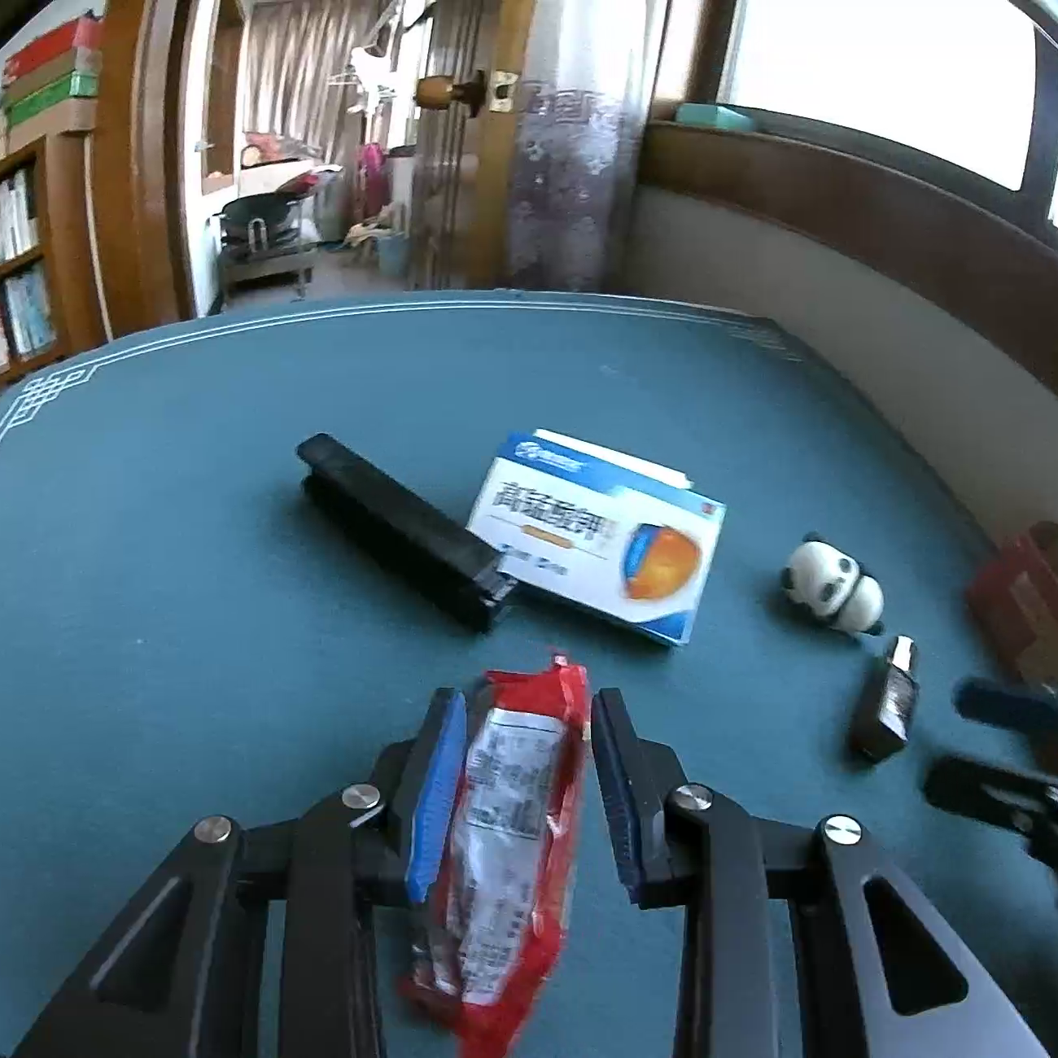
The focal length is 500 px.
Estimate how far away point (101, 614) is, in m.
0.140
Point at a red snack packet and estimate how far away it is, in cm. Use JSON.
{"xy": [511, 823], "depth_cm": 10.0}
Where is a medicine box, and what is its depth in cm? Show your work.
Pixel: (596, 540)
Endpoints: (484, 479), (710, 574)
Span in pixels = √((710 - 484)² + (574 - 479)²) = 245 px
Real span ≈ 8.6 cm
Distance = focal length × real span / span in pixels = 500 × 8.6 / 245 = 17.6 cm
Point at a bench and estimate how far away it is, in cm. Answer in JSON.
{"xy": [154, 530], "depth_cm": 17.0}
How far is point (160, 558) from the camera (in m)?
0.162
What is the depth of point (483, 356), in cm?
29.2
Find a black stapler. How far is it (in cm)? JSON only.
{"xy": [403, 540], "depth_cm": 16.2}
